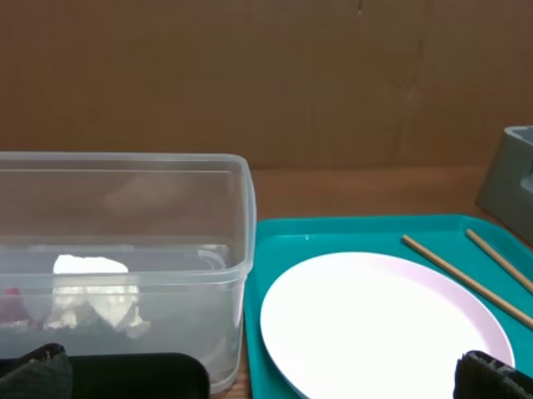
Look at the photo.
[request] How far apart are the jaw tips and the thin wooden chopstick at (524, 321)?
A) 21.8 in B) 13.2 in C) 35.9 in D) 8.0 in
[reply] B)
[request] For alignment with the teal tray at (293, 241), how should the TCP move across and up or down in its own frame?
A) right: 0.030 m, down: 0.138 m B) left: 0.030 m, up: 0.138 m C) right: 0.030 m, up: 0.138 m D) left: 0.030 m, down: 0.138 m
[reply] A)
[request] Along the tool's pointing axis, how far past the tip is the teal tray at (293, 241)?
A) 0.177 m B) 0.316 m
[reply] B)
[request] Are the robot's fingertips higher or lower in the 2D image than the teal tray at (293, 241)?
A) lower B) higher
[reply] A)
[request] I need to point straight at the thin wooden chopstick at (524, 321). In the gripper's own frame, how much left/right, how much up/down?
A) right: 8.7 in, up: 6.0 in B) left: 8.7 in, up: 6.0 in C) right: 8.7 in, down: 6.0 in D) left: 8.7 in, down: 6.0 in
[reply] C)
